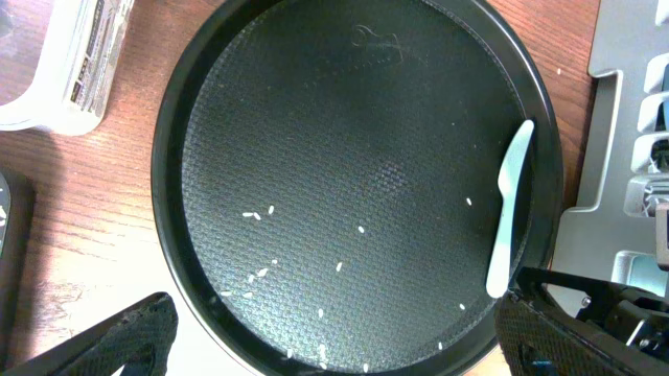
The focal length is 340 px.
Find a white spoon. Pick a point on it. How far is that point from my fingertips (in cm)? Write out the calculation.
Where the fingertips would meet: pixel (333, 308), depth ≈ 9.5 cm
White spoon: pixel (514, 158), depth ≈ 33.0 cm
Forward = object depth − fingertip depth = 33.0 − 9.5 = 23.5 cm
Right of the fingertips ≈ 17.5 cm
Down from the fingertips ≈ -6.4 cm
Distance = √(forward² + right² + down²) = √(23.5² + 17.5² + (-6.4)²) = 30.0 cm
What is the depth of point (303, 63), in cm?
26.4
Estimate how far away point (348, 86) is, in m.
0.277
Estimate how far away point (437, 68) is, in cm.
30.6
